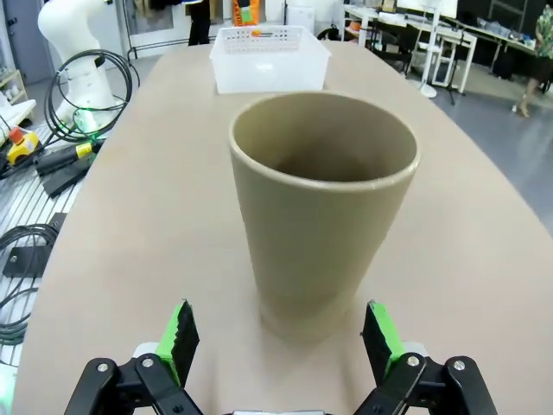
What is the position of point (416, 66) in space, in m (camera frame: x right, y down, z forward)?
(1.498, -1.631, 2.880)

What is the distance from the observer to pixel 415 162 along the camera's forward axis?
11.6cm

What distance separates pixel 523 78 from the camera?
154.45 inches

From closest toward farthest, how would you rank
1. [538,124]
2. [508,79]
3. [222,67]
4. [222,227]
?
1. [222,227]
2. [222,67]
3. [538,124]
4. [508,79]

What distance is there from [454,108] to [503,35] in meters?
2.40

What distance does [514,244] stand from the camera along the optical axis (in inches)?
11.41

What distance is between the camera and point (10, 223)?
0.50 metres

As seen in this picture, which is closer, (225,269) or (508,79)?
(225,269)

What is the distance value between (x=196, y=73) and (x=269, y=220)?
2.007 feet

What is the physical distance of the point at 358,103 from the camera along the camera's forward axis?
6.20 inches

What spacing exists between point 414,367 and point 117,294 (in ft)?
0.81

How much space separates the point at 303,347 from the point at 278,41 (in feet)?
2.37

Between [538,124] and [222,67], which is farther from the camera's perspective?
[538,124]

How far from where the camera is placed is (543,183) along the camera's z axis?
1797 millimetres

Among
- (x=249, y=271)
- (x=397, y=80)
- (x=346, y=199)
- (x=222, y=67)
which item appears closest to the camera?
(x=346, y=199)

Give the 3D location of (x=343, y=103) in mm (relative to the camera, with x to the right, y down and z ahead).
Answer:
(36, -63, 162)

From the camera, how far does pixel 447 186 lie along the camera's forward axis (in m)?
0.36

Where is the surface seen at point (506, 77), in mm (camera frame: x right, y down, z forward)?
(3609, -2211, 3643)

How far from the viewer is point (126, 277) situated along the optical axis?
0.26 meters

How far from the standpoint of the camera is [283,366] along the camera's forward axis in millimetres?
210

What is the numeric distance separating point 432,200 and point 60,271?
16.37 inches

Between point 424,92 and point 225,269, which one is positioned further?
point 424,92

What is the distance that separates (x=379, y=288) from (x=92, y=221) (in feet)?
1.00
